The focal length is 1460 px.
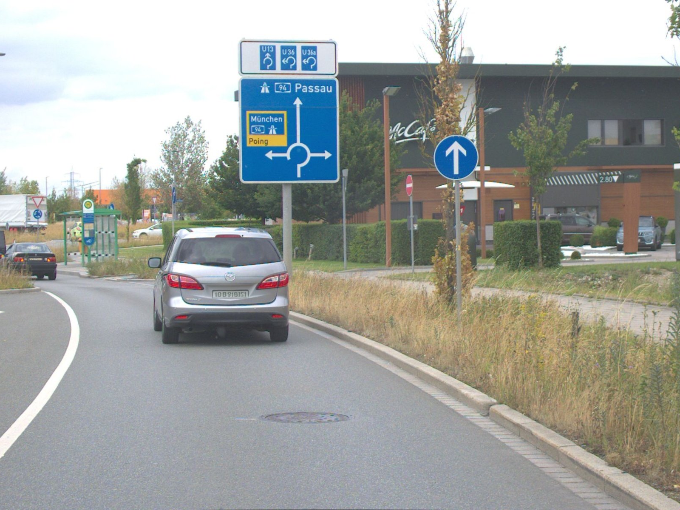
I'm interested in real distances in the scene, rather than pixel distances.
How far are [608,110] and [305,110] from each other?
45.2 metres

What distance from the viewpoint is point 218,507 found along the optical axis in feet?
26.6

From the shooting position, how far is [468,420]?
11.7 m

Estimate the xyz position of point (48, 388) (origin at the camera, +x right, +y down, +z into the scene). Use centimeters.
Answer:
(-291, 132, 1447)

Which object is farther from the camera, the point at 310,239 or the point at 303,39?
the point at 310,239

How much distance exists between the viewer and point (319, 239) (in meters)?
58.8

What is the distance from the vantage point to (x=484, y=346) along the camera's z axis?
15.8 m

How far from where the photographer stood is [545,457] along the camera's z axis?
987 cm

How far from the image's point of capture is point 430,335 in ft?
57.7

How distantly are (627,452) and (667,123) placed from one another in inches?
2879

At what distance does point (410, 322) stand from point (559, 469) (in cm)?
894

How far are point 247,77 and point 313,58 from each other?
1711mm

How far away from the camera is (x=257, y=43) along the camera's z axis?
1406 inches

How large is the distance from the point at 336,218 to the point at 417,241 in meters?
9.15

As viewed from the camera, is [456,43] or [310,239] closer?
[456,43]

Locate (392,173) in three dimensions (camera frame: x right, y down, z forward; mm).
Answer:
(2051, -3159, 56524)

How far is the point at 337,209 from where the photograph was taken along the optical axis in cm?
5632

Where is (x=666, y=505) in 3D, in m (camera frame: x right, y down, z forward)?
(1.71, 1.31, 7.67)

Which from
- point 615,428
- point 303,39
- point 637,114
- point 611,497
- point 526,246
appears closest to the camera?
point 611,497

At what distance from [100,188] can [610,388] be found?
5435 centimetres

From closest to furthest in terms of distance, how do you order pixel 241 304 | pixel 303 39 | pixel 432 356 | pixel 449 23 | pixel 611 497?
pixel 611 497, pixel 432 356, pixel 241 304, pixel 449 23, pixel 303 39

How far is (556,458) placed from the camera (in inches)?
386

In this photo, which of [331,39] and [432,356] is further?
[331,39]
